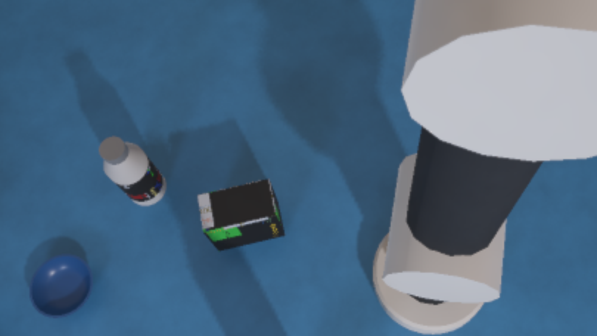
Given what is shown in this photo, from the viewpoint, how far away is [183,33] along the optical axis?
0.946 m

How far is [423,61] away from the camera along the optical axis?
0.784 feet

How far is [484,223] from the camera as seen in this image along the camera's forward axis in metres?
0.445

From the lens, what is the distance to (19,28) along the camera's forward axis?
3.213ft

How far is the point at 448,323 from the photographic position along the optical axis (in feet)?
2.323

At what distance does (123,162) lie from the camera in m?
0.750

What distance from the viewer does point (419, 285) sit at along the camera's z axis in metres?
0.569

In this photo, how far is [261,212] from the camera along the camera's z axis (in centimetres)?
73.7

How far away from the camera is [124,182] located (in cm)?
76.8
